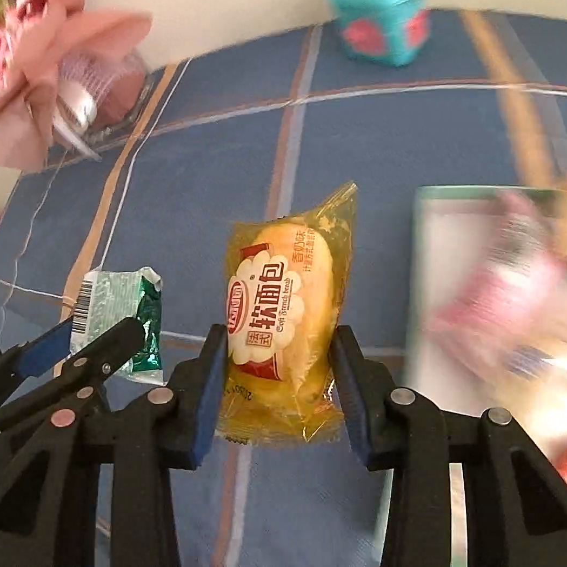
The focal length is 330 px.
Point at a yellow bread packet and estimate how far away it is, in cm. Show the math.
Position in the image: (287, 268)
Endpoints: (226, 307), (337, 315)
Size in pixels = √((337 - 226)² + (315 - 307)²) = 111 px
Actual size ≈ 3.9 cm
Depth = focal length × actual size / size in pixels = 330 × 3.9 / 111 = 11.6 cm
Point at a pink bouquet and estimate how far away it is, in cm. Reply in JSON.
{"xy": [28, 28], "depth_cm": 19.7}
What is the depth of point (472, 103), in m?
0.231
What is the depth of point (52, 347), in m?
0.156
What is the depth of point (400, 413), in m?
0.068
